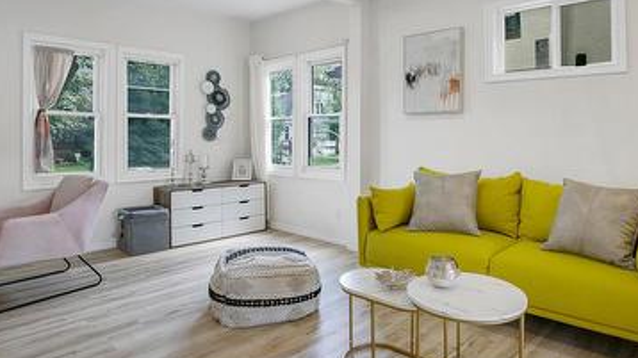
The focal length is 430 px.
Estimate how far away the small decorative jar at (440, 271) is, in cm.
208.8
